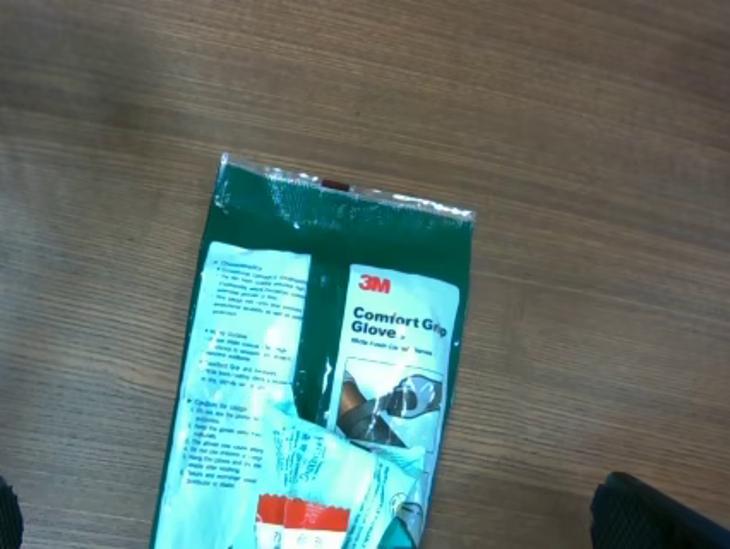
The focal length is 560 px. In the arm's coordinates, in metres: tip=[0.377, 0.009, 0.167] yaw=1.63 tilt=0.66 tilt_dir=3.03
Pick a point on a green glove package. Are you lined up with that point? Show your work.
Green glove package: at (326, 325)
Going straight down, the gripper lands at: (266, 455)
Error right in the image ≈ 0.029 m
Error up in the image ≈ 0.059 m
Image right, in the arm's axes = (cos(yaw), sin(yaw)) = (cos(1.63), sin(1.63)) = (-0.059, 0.998)
Image up, in the arm's axes = (-sin(yaw), cos(yaw)) = (-0.998, -0.059)
Move = error right * image right + error up * image up = 0.029 * (-0.059, 0.998) + 0.059 * (-0.998, -0.059) = (-0.061, 0.025) m
Goal = tip + move = (0.377, 0.009) + (-0.061, 0.025) = (0.316, 0.034) m
Length of the move = sqrt((-0.061)^2 + 0.025^2) = 0.066 m
Lined up (within 0.02 m)? 0.066 >= 0.02, so no
